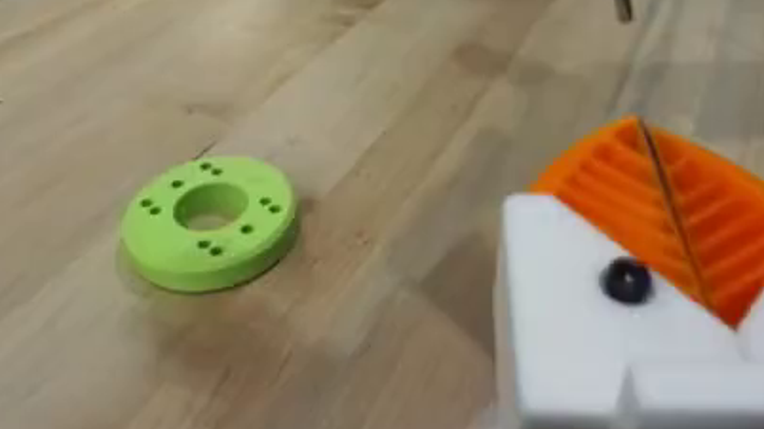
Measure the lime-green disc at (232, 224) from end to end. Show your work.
Physical size ≈ 8.7 cm
Opposite edges: (122, 224), (295, 224)
Size in the image = 295 - 122 = 173 px
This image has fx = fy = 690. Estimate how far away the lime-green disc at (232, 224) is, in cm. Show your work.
Distance = focal length · physical size / size in the image = 690 · 8.7 / 173 = 34.7 cm
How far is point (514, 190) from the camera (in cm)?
42.1
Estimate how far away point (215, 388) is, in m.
0.31
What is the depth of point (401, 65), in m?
0.53
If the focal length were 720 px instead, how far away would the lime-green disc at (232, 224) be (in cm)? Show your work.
Distance = focal length · physical size / size in the image = 720 · 8.7 / 173 = 36.2 cm
